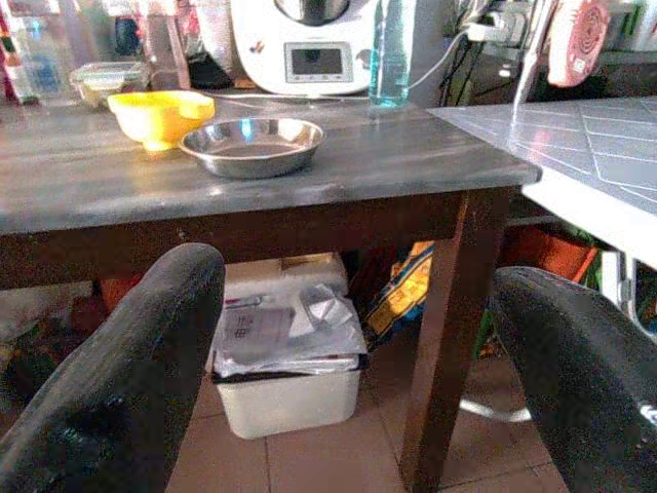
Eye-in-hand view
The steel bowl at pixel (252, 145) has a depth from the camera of 52.0 centimeters.
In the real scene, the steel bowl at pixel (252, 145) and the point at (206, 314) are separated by 45.9 centimeters, point to point.
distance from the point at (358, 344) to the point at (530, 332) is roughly 81.6 centimeters
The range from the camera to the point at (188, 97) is 55.0 centimeters.
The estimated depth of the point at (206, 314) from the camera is 8.8 centimeters.
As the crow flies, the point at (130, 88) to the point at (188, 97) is 23.7 centimeters.
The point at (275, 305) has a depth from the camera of 97.5 centimeters.
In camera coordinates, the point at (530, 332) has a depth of 8.5 centimeters.
